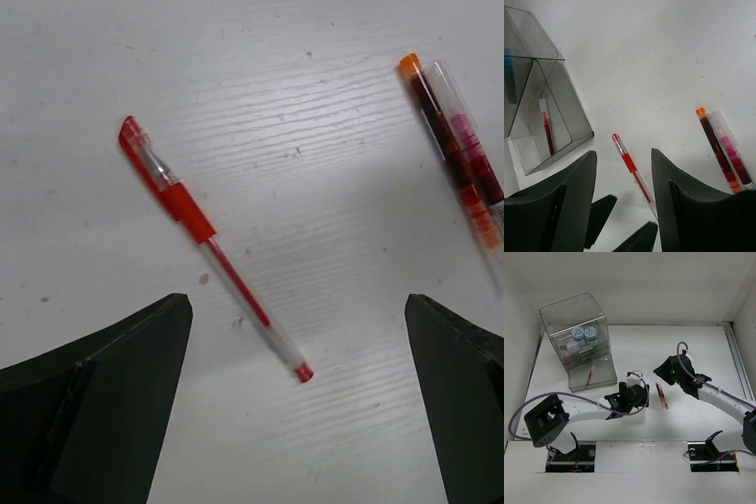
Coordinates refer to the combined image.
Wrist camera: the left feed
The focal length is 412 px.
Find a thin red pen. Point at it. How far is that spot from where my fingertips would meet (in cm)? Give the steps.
Where the fingertips would meet: at (296, 302), depth: about 14.9 cm
Thin red pen: at (212, 246), depth: about 19.7 cm
Forward = object depth - fingertip depth = 19.7 - 14.9 = 4.8 cm
Right of the fingertips: about -4.3 cm
Down from the fingertips: about -2.2 cm
Straight-line distance = sqrt(forward^2 + right^2 + down^2) = sqrt(4.8^2 + (-4.3)^2 + (-2.2)^2) = 6.8 cm
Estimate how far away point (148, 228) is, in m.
0.193
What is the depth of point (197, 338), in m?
0.197
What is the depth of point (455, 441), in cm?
10.3
